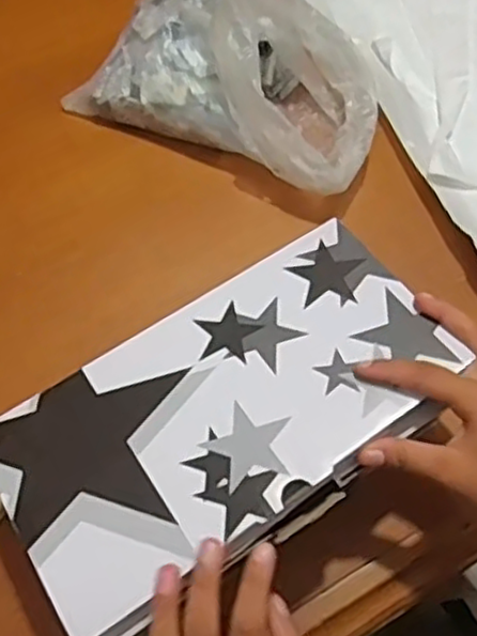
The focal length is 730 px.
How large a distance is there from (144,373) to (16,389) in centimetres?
15.3

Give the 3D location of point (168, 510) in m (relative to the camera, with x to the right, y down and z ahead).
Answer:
(-0.040, 0.109, 0.426)

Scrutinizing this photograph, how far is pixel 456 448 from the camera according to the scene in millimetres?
424

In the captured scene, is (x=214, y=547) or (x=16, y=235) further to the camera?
(x=16, y=235)

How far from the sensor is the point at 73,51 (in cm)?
71.9

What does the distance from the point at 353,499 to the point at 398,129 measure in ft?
1.079

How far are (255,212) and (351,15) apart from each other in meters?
0.231

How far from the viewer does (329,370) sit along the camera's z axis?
45.9 cm

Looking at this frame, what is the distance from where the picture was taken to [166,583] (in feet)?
1.269

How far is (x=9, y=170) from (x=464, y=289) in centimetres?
41.3

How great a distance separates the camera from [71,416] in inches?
18.05

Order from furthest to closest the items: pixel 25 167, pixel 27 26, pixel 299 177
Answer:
pixel 27 26 → pixel 25 167 → pixel 299 177

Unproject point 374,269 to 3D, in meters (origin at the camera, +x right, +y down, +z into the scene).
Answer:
(0.093, -0.033, 0.494)

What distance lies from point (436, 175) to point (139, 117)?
0.877ft

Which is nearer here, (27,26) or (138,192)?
(138,192)

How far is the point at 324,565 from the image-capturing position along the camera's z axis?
523 mm

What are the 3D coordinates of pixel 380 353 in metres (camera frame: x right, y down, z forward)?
(0.089, 0.022, 0.458)

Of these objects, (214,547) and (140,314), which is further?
(140,314)

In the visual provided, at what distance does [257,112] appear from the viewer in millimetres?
594

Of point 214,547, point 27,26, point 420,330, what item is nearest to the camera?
point 214,547

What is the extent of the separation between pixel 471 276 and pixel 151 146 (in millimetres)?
306

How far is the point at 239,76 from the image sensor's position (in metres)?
0.588

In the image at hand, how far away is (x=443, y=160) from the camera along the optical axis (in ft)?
2.039
